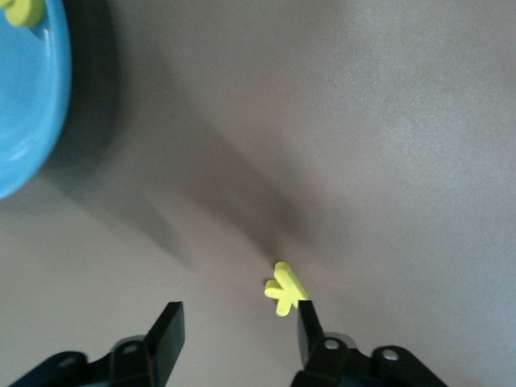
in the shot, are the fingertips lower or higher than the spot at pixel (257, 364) higher
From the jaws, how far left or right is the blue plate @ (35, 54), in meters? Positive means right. -0.10
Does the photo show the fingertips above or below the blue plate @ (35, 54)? below
